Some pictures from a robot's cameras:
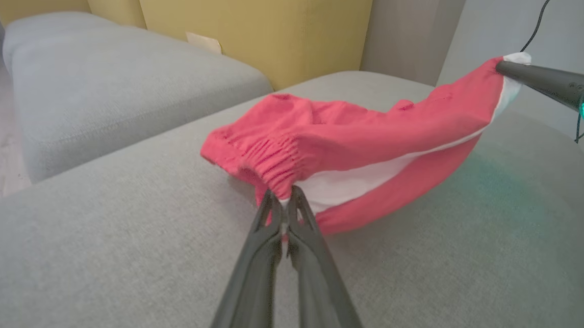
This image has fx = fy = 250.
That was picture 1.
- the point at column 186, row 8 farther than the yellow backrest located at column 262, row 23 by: 243 mm.
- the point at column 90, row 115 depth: 443 mm.
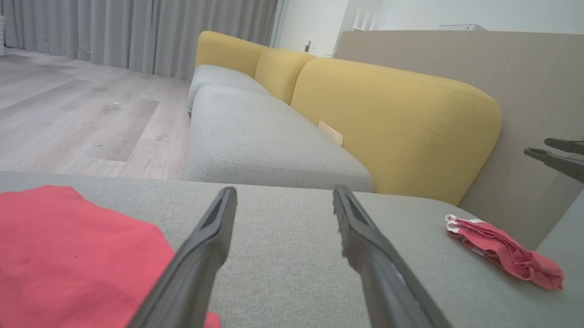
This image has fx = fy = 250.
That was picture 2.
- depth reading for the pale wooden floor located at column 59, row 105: 1467 mm.
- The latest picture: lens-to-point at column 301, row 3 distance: 2554 mm.
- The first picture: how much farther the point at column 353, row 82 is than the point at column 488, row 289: 345 mm.
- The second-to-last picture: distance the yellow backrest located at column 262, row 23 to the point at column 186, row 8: 446 mm.
